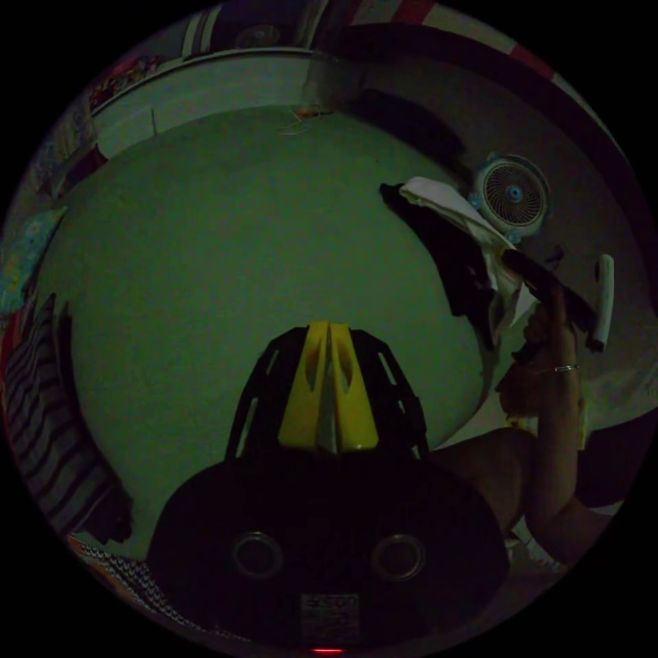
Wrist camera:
The point at (404, 320) sits 13 in from the camera.
Seen from the camera, the point at (188, 415) lies at a depth of 9 in.
The camera is separated from the point at (269, 318) by 12 in.
As the crow flies, the point at (279, 328) to the point at (269, 318) is 1 in.
Looking through the camera, the point at (207, 323) is about 11 in away.
The point at (168, 417) is at a depth of 8 in.
The camera sees the point at (279, 328) at a depth of 11 in.
The point at (210, 297) sits 11 in from the camera.
